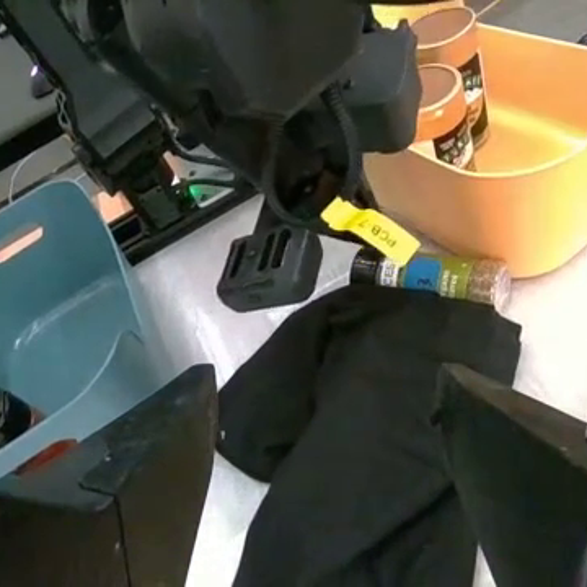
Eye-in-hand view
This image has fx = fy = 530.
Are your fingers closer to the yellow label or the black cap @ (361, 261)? The closer one is the yellow label.
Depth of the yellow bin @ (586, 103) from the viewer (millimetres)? Close to 406 millimetres.
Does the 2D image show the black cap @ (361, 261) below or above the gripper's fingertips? In the 2D image, the black cap @ (361, 261) is above the gripper's fingertips.
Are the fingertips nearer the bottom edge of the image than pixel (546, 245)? Yes.
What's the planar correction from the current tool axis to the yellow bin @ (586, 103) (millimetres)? You'd go 223 millimetres to the right and 51 millimetres up.
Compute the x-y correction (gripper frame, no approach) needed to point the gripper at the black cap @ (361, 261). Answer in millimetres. To center the black cap @ (361, 261) on the tool axis, the gripper moves 46 millimetres to the right and 59 millimetres down.
